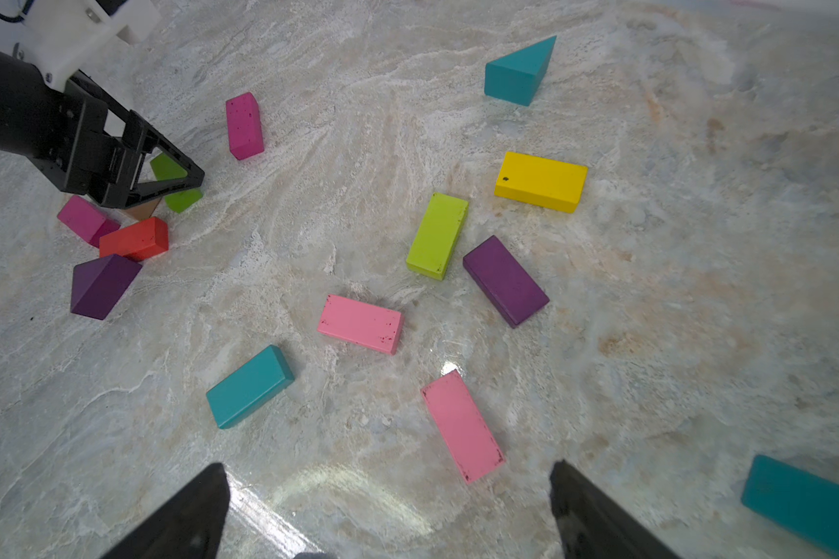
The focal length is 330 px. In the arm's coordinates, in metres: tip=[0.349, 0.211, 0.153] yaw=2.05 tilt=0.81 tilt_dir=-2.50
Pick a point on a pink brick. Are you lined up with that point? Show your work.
Pink brick: at (462, 425)
Going straight down, the gripper lands at: (429, 443)
Gap right in the image ~ 0.023 m
Gap up in the image ~ 0.011 m
Image right, in the arm's axes = (cos(yaw), sin(yaw)) = (cos(2.05), sin(2.05)) = (-0.461, 0.887)
Image up, in the arm's axes = (-sin(yaw), cos(yaw)) = (-0.887, -0.461)
Move = gap right * image right + gap up * image up = 0.023 * (-0.461, 0.887) + 0.011 * (-0.887, -0.461) = (-0.020, 0.015) m
New position = tip + move = (0.349, 0.211) + (-0.020, 0.015) = (0.329, 0.226) m
Length of the move = sqrt((-0.020)**2 + 0.015**2) = 0.025 m
Lined up (within 0.02 m)? 0.025 >= 0.02, so no
